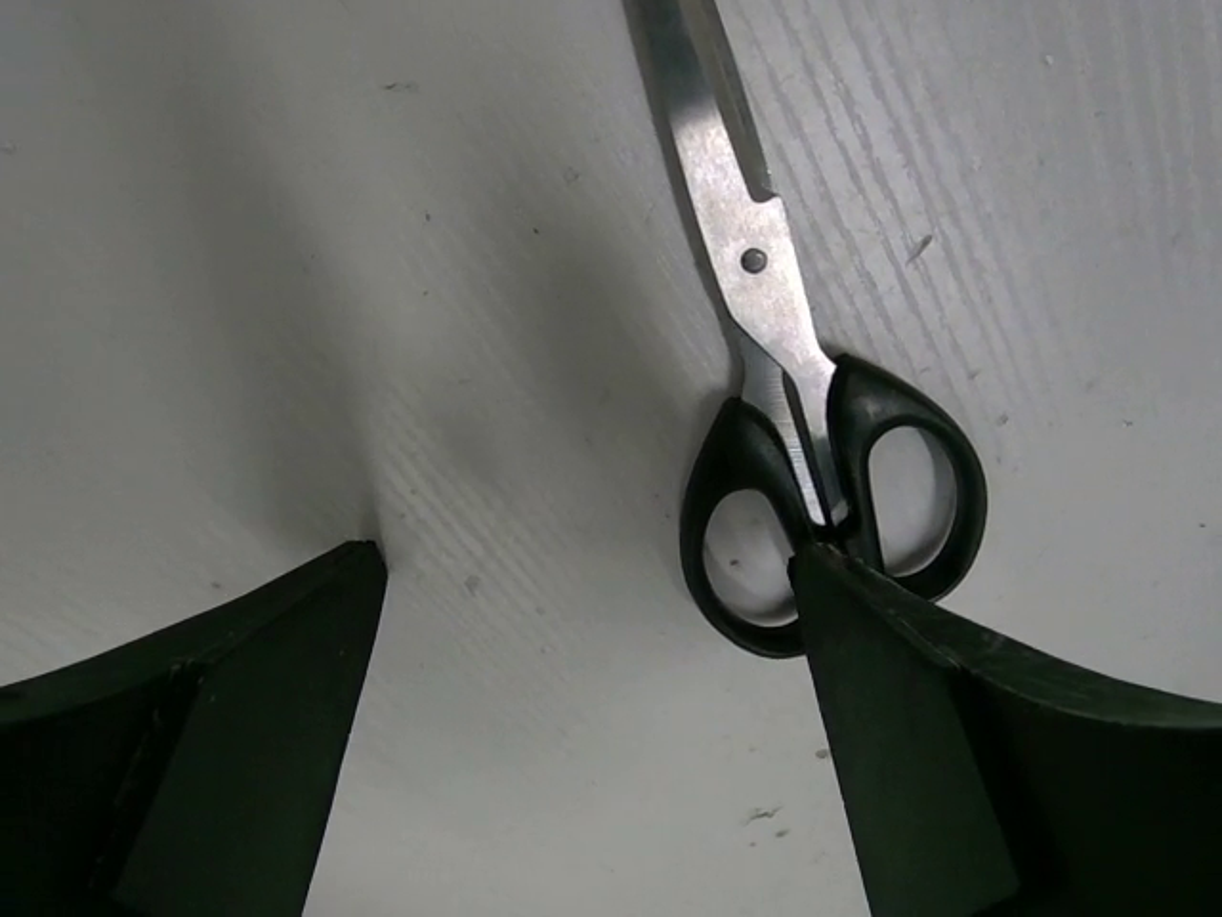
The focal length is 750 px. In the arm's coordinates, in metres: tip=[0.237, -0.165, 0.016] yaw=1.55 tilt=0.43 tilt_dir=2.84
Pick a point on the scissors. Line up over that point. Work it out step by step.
Scissors: pixel (795, 438)
Going straight down, the gripper lands at: (584, 535)
Offset right in the image ≈ 0.042 m
Offset up in the image ≈ 0.021 m
Image right, in the arm's axes = (cos(yaw), sin(yaw)) = (cos(1.55), sin(1.55)) = (0.021, 1.000)
Image up, in the arm's axes = (-sin(yaw), cos(yaw)) = (-1.000, 0.021)
Move = offset right × image right + offset up × image up = 0.042 × (0.021, 1.000) + 0.021 × (-1.000, 0.021) = (-0.020, 0.042) m
Target = tip + move = (0.237, -0.165) + (-0.020, 0.042) = (0.217, -0.123) m
Length of the move = √((-0.020)² + 0.042²) = 0.047 m
Lined up already (within 0.02 m)? 0.047 ≥ 0.02, so no
